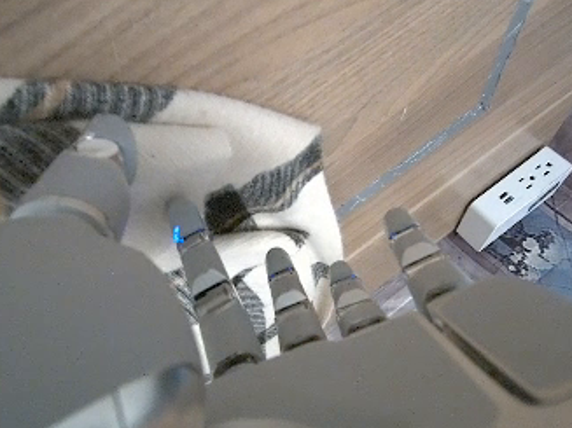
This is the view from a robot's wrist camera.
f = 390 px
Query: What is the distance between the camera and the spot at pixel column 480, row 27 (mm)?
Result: 267
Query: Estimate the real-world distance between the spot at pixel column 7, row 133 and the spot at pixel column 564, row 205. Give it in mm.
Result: 694
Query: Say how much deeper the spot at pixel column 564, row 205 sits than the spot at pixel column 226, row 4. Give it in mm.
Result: 460
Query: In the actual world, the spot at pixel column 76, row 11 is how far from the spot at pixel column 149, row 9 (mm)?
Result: 23
